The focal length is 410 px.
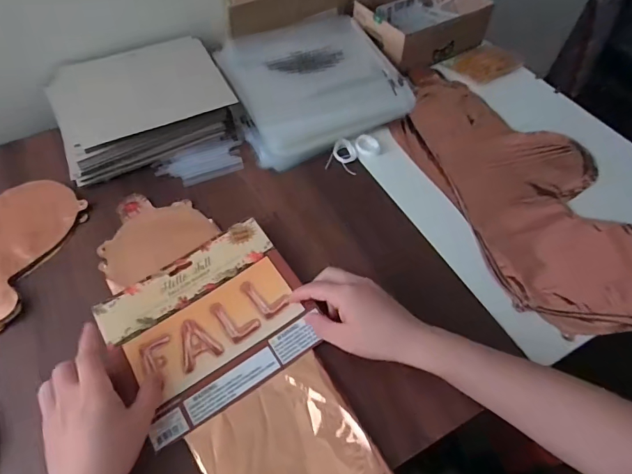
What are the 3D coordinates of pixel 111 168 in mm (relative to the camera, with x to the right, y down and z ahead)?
(-258, -86, 506)

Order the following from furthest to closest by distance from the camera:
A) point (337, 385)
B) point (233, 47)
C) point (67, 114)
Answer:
1. point (233, 47)
2. point (67, 114)
3. point (337, 385)

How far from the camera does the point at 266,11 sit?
592 millimetres

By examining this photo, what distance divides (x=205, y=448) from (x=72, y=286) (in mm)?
224

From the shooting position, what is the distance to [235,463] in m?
0.35

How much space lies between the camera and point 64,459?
0.30 meters

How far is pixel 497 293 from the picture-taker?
44.8cm

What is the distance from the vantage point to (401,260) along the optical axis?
0.46 metres

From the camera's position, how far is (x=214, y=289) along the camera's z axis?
0.43 meters

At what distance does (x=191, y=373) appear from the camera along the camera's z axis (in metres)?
0.39

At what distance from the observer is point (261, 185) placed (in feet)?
1.71

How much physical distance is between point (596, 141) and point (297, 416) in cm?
61.5

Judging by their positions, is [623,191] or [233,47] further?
[623,191]

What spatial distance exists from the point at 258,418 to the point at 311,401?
5.0 centimetres

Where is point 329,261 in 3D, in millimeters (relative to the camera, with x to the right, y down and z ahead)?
(15, 27, 455)

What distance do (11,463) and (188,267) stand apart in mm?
222

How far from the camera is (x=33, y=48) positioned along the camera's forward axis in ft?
2.49

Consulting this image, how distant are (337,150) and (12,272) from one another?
1.331 ft

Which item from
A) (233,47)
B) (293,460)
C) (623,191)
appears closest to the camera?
(293,460)

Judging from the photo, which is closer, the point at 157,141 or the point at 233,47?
the point at 157,141

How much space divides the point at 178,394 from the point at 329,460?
0.15 metres

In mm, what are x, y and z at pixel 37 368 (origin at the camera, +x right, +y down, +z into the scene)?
(-263, 124, 380)

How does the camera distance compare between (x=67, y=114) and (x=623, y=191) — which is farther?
(x=623, y=191)
